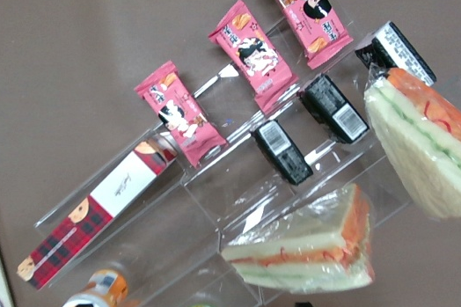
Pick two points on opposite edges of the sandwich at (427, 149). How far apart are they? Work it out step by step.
Actual span ≈ 7.1 cm
Endpoints: (402, 181), (458, 111)
Span in the image = √((458 − 402)² + (181 − 111)²) = 90 px
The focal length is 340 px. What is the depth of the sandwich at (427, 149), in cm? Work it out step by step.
Depth = focal length × actual span ÷ span in the image = 340 × 7.1 ÷ 90 = 26.8 cm
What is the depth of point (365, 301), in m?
0.52
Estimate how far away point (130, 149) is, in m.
0.49
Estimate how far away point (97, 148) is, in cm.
49.8
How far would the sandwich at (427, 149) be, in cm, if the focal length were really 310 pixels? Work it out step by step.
Depth = focal length × actual span ÷ span in the image = 310 × 7.1 ÷ 90 = 24.5 cm
